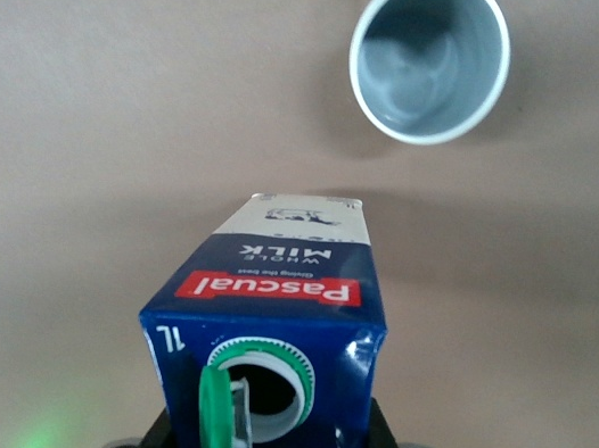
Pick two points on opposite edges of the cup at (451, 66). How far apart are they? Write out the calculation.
True size: about 8.2 cm
Endpoints: (349, 66), (509, 66)
Size in the image = 509 - 349 = 160 px
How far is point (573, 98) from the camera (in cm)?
31.3
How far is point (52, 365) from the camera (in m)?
0.46
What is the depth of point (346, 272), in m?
0.15
